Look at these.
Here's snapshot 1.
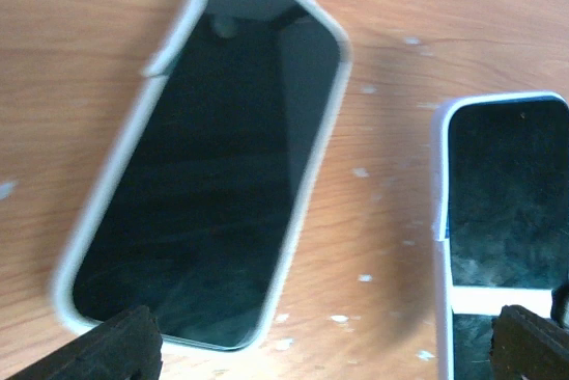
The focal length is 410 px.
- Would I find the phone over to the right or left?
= right
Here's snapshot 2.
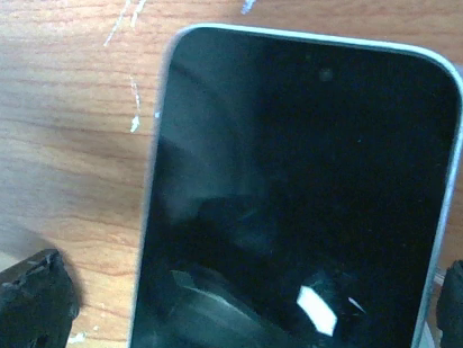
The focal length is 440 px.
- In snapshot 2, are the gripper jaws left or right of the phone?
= left
